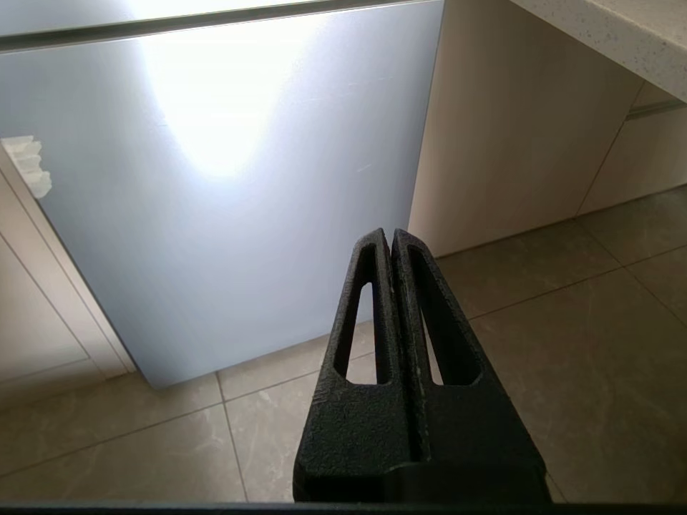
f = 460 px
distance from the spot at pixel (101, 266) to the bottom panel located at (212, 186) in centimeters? Approx. 23.1 cm.
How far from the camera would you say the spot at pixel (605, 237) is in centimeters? Approx. 149.5 cm.
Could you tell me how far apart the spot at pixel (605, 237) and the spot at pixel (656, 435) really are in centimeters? Approx. 63.4 cm.
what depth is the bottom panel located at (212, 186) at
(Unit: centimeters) Approx. 75.2 cm.
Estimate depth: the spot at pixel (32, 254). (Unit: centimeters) Approx. 81.5 cm.
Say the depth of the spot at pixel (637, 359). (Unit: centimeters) Approx. 122.5 cm.
